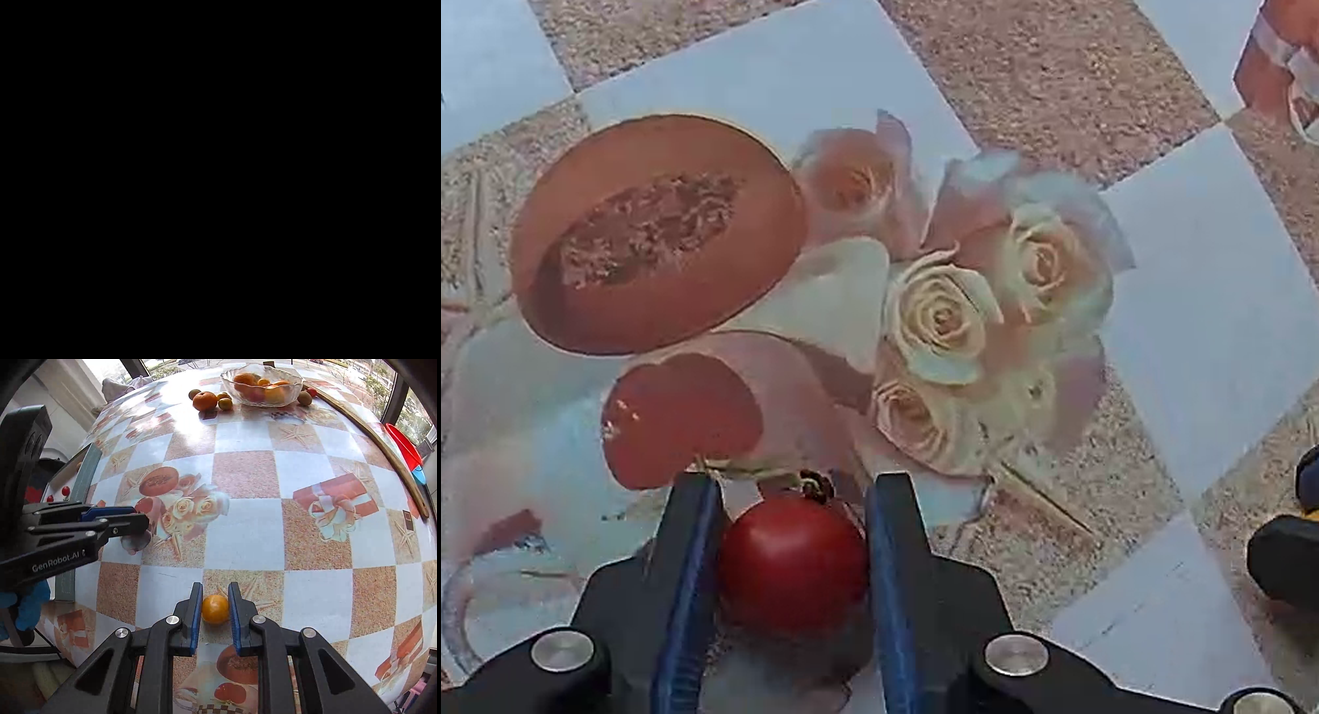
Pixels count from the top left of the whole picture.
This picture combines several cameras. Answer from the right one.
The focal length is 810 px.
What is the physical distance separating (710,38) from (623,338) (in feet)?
0.20

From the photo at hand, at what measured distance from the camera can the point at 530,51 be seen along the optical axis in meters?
0.14

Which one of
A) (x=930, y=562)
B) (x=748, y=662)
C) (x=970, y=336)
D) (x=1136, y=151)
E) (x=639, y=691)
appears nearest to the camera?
(x=639, y=691)

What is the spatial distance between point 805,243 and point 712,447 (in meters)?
0.04

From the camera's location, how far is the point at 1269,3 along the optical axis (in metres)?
0.20

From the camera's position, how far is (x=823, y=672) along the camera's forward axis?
5.05 inches

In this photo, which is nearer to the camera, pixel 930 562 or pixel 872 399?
pixel 930 562

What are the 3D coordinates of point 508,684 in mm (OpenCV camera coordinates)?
(-37, 35, 73)

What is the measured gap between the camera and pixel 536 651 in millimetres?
78

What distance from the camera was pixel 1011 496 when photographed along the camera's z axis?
0.14m

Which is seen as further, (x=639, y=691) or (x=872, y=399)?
(x=872, y=399)

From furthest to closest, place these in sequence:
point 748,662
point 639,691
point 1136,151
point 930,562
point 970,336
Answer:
1. point 1136,151
2. point 970,336
3. point 748,662
4. point 930,562
5. point 639,691

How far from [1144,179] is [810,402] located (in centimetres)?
8.9

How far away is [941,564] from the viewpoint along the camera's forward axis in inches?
4.03

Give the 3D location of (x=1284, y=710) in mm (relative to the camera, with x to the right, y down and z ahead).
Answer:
(43, 38, 72)

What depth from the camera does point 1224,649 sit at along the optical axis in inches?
5.94

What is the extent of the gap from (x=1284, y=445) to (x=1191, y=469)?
2.9cm

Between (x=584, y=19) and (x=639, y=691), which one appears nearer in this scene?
(x=639, y=691)

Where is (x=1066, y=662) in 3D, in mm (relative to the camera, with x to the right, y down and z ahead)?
(21, 33, 83)

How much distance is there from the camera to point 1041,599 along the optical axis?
5.59 inches

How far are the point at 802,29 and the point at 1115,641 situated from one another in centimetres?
13.4

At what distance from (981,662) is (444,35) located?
141 mm

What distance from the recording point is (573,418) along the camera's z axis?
12.5 centimetres
